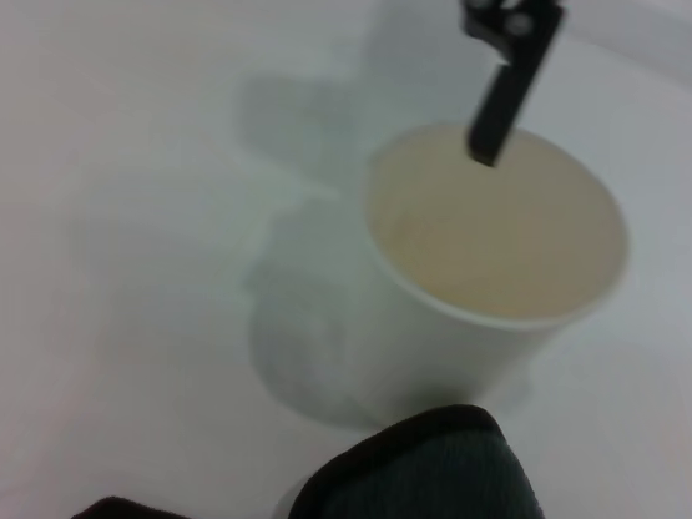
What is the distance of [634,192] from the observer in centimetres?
33.4

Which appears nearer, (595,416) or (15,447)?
(15,447)

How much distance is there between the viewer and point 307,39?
360 millimetres

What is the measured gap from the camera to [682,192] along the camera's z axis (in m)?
0.340

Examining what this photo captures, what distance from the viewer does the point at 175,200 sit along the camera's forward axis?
285mm

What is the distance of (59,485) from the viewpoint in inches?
8.44

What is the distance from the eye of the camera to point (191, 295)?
0.261 meters

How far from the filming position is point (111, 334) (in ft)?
0.808

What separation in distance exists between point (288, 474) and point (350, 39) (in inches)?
8.67

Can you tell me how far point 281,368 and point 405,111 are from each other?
14.5cm

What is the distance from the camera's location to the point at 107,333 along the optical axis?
246 mm

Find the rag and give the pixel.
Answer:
(439, 494)

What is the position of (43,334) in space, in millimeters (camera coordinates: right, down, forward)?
(-96, 24, 242)

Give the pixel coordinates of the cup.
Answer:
(495, 272)

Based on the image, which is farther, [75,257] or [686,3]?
[686,3]

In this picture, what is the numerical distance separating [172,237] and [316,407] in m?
0.083

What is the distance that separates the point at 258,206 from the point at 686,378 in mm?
170

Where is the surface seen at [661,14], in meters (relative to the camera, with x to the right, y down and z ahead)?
(0.176, -0.137, 0.430)

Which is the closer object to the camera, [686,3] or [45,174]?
[45,174]
